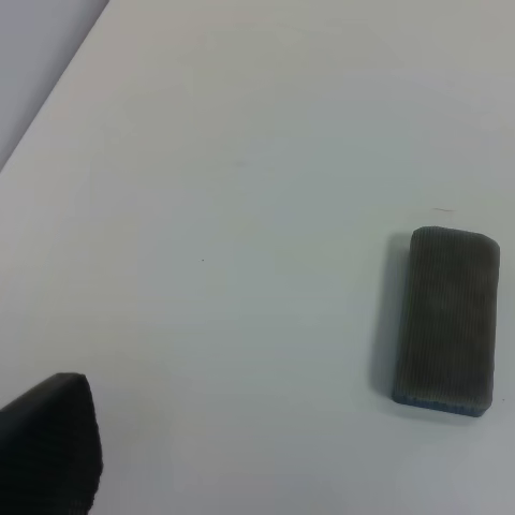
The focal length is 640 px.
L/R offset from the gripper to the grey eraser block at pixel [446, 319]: Right by 5.1 cm
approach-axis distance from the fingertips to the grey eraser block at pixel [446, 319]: 19.8 cm
